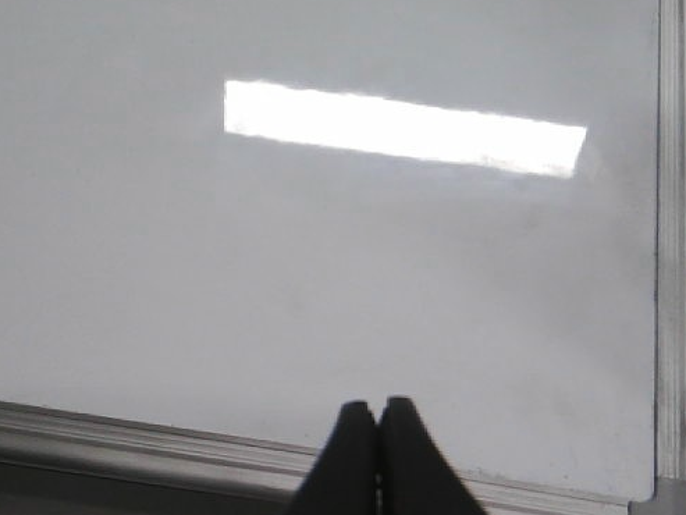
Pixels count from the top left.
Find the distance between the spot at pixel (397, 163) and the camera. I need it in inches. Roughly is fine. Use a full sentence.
From the viewpoint of this photo, the spot at pixel (397, 163) is 12 inches away.
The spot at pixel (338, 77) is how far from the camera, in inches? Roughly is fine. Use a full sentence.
Measured from the camera, the spot at pixel (338, 77) is 13 inches away.
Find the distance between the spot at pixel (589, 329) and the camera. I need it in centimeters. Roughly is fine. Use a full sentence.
From the lens, the spot at pixel (589, 329) is about 29 centimeters away.
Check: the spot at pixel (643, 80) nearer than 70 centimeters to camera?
yes
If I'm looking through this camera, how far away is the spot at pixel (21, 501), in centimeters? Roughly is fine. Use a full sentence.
Seen from the camera, the spot at pixel (21, 501) lies at a depth of 29 centimeters.
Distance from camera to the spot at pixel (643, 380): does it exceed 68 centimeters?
no
